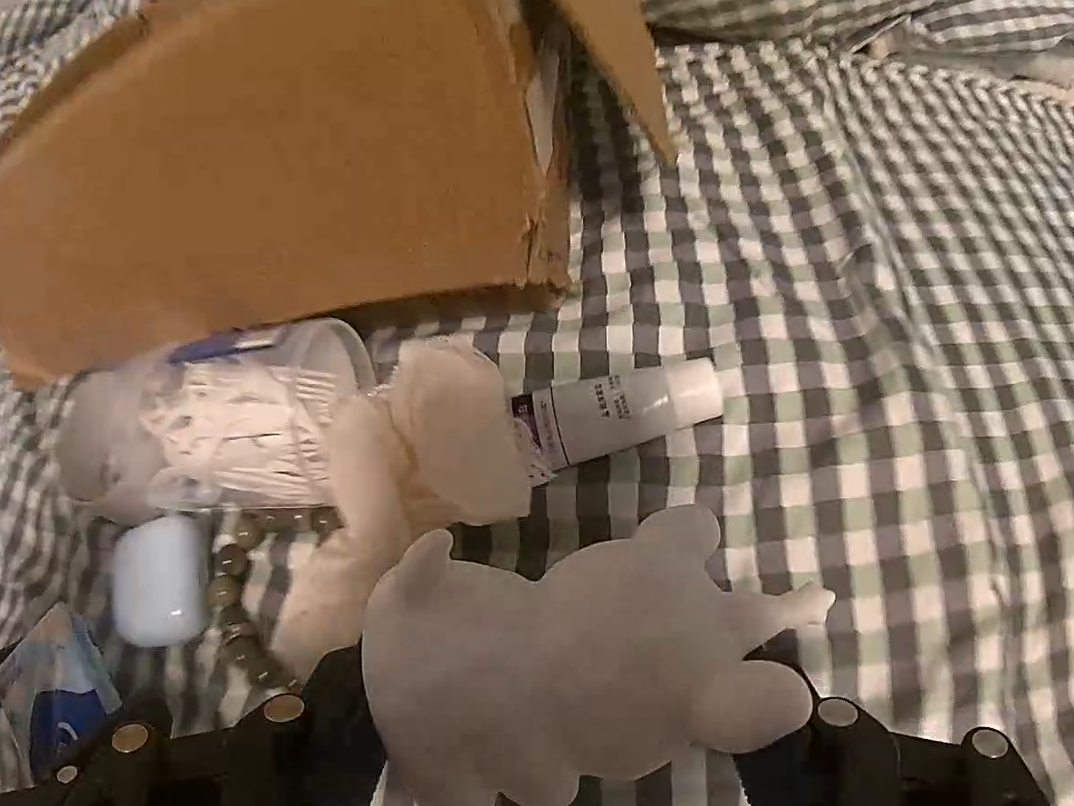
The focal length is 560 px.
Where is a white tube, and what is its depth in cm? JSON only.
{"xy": [594, 417], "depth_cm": 16.6}
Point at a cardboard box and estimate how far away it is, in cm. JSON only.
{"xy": [332, 123], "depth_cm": 11.6}
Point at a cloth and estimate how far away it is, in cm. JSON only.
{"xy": [1006, 389], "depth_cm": 15.0}
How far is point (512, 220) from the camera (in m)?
0.149
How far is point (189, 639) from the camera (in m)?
0.158
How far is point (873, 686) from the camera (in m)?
0.123
